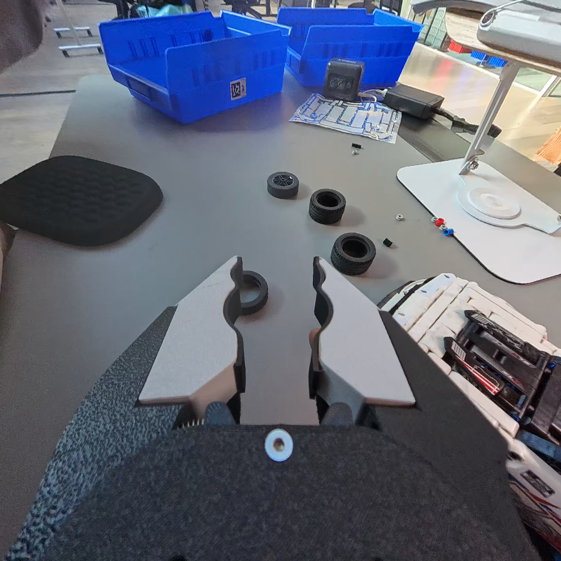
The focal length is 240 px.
### what is the distance from camera to the surface at (76, 289) minus the distance to the surface at (398, 363)
Give it in cm. Digits only.
15

### How long would a straight line from the surface at (34, 188) to the surface at (189, 331) be? Give it in cm. Digits only.
35

### Could you estimate how far the surface at (338, 522) is from the camera? Give it in cm. Digits only.
4

### Between the surface at (8, 394) and the surface at (398, 363), what's the distance? Give it in cm. Digits only.
26

